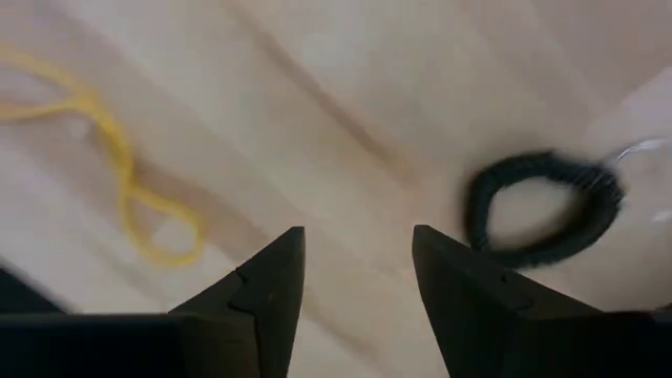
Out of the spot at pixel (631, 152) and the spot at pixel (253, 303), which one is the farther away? spot at pixel (631, 152)
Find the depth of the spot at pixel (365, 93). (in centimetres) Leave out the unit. 13.5
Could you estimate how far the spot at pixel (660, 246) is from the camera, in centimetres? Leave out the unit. 14.1
